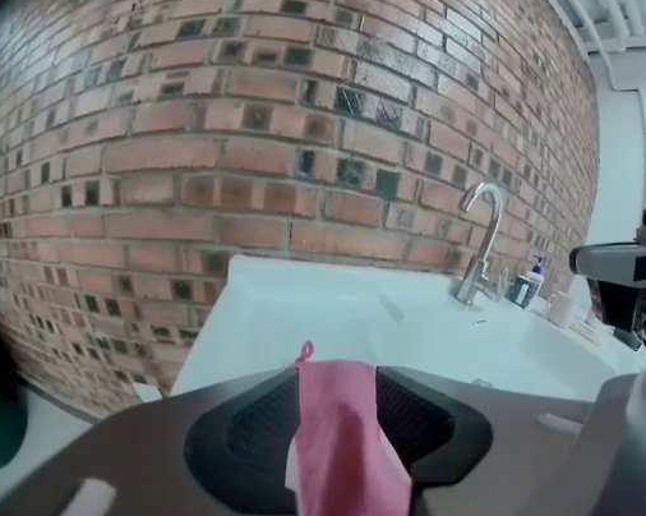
Query: Are the camera and the spot at (460,317) separated by more than 0.77m? Write 1 for yes and 0 for no.
Result: 0
Query: How far is the spot at (460,317) to the spot at (364,300)?
Result: About 0.212m.
Query: the depth at the spot at (354,252)?
Result: About 0.374m.
Query: From this vantage point, how far off is the spot at (208,345)?
Result: About 0.195m.
Query: How far off is the spot at (443,142) from whoever took this picture?
Result: About 0.330m.
